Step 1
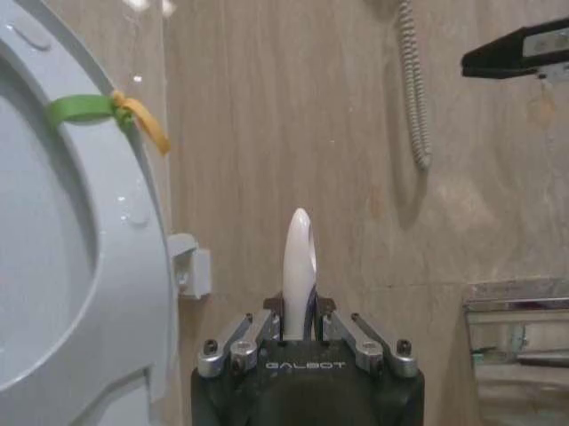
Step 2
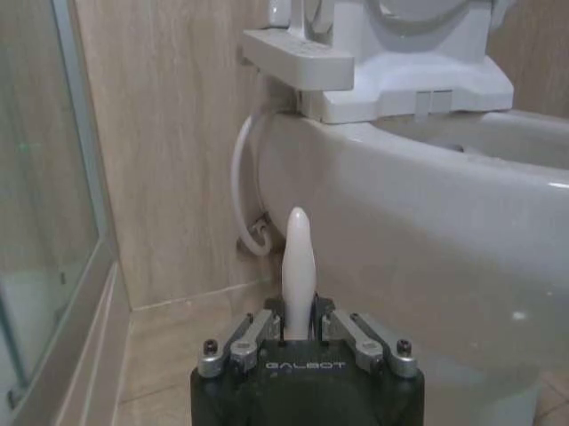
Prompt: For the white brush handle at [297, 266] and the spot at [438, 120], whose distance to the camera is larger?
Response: It's the spot at [438, 120].

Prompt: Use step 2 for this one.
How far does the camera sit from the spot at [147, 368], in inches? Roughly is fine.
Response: About 21 inches.

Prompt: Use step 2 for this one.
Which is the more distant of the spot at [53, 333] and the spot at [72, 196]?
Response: The spot at [72, 196], it's more distant.

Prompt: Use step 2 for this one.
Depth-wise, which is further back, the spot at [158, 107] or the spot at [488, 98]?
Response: I think the spot at [158, 107].

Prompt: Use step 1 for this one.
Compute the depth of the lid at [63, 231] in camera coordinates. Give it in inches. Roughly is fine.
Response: It's 14 inches away.

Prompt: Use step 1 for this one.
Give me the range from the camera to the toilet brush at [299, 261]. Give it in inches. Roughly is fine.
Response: About 8 inches.

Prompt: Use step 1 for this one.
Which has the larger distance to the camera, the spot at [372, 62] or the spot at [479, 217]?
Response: Looks like the spot at [372, 62].

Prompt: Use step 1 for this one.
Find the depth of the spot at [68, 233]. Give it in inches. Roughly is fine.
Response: 14 inches, roughly.

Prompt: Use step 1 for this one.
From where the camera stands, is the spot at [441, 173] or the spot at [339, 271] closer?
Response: The nearer one is the spot at [441, 173].

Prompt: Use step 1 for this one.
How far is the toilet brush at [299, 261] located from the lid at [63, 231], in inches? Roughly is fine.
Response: I get 13 inches.

